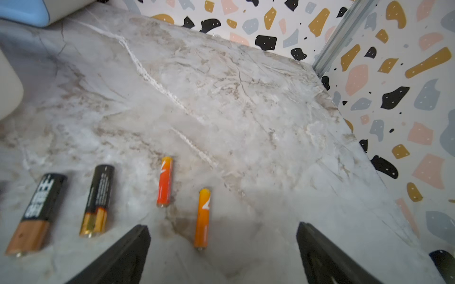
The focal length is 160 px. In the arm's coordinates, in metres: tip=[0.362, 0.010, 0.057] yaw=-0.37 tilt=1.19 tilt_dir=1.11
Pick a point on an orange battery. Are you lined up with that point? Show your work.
Orange battery: at (201, 236)
Spot straight below the gripper: (211, 247)
Gap right in the picture ~ -0.009 m
Gap up in the picture ~ 0.005 m
Picture right, in the arm's axes = (cos(yaw), sin(yaw)) = (cos(-0.37), sin(-0.37)) = (0.932, -0.362)
Picture up, in the arm's axes = (-sin(yaw), cos(yaw)) = (0.362, 0.932)
Move = gap right * picture right + gap up * picture up = -0.009 * (0.932, -0.362) + 0.005 * (0.362, 0.932) = (-0.007, 0.008) m
New position = tip + move = (0.362, 0.010) + (-0.007, 0.008) = (0.355, 0.018) m
Length of the move = sqrt((-0.007)**2 + 0.008**2) = 0.011 m
Lined up (within 0.02 m)? 0.011 < 0.02, so yes
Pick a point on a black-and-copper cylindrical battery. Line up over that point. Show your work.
Black-and-copper cylindrical battery: at (93, 221)
Spot straight below the gripper: (211, 247)
Gap right in the picture ~ -0.086 m
Gap up in the picture ~ 0.008 m
Picture right, in the arm's axes = (cos(yaw), sin(yaw)) = (cos(-0.37), sin(-0.37)) = (0.932, -0.362)
Picture up, in the arm's axes = (-sin(yaw), cos(yaw)) = (0.362, 0.932)
Move = gap right * picture right + gap up * picture up = -0.086 * (0.932, -0.362) + 0.008 * (0.362, 0.932) = (-0.077, 0.039) m
New position = tip + move = (0.362, 0.010) + (-0.077, 0.039) = (0.285, 0.049) m
Length of the move = sqrt((-0.077)**2 + 0.039**2) = 0.086 m
Lined up before moving (within 0.02 m)? 0.086 >= 0.02, so no
